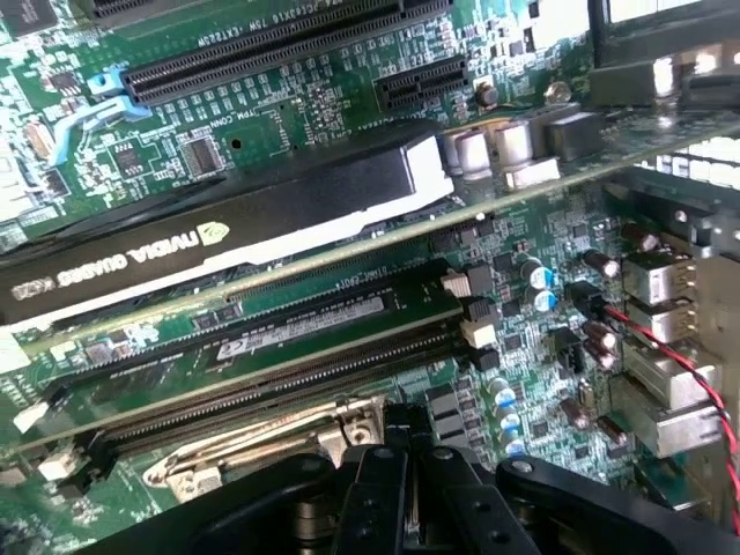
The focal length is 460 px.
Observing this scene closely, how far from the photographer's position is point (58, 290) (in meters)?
0.075

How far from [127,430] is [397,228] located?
0.143m

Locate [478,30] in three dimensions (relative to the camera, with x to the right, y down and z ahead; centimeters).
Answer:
(3.1, -7.3, 13.1)

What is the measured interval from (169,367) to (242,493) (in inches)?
2.75

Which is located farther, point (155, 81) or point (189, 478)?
point (189, 478)

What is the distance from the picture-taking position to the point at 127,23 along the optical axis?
4.75 inches

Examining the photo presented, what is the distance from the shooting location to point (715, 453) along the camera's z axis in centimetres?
17.3

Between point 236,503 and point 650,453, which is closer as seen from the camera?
point 236,503

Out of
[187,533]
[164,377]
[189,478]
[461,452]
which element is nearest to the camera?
[187,533]

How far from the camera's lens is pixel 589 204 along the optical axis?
6.15 inches

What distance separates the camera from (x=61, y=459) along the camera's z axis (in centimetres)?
14.8

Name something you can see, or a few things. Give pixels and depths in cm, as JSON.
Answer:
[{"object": "NVIDIA graphics card", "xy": [220, 236], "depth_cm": 7.4}, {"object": "CPU socket", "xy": [260, 446], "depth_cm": 17.5}]

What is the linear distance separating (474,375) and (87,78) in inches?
6.30

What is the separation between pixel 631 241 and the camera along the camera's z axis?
0.157 meters

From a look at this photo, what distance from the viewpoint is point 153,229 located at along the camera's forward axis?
2.88 inches

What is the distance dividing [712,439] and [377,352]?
127mm

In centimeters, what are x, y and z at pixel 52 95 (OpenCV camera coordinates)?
(-8.8, -5.2, 12.5)

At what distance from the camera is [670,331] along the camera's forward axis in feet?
0.528
